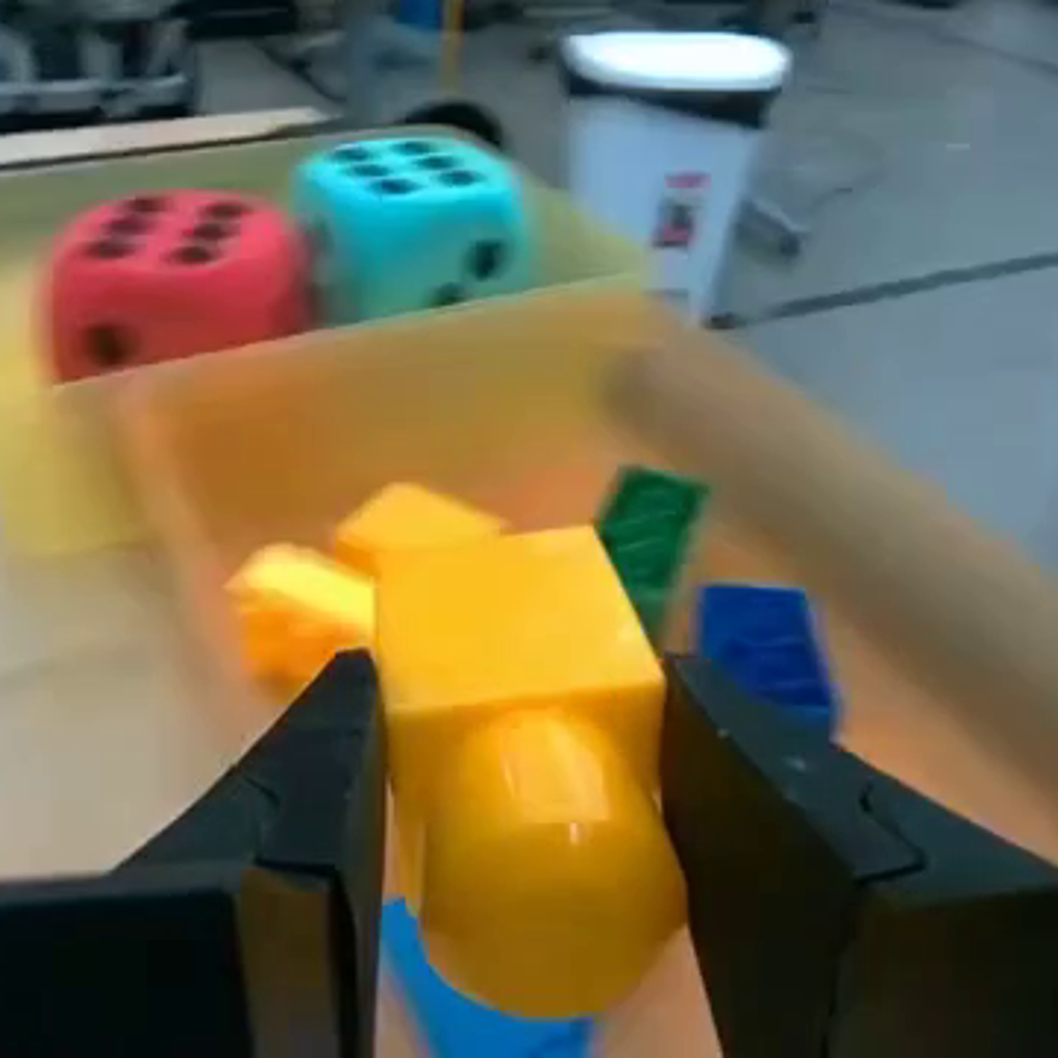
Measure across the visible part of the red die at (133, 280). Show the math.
True size ≈ 8.5 cm
Opposite edges: (43, 299), (300, 247)
Size in pixels = sqrt((300 - 43)^2 + (299 - 247)^2) = 262 px
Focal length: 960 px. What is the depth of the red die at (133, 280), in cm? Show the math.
Distance from the camera = focal length * true size / size in pixels = 960 * 8.5 / 262 = 31.1 cm
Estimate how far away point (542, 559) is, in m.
0.122
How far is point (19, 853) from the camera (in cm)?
23.1
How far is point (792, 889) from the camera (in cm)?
7.2
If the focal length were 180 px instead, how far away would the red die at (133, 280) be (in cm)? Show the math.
Distance from the camera = focal length * true size / size in pixels = 180 * 8.5 / 262 = 5.8 cm
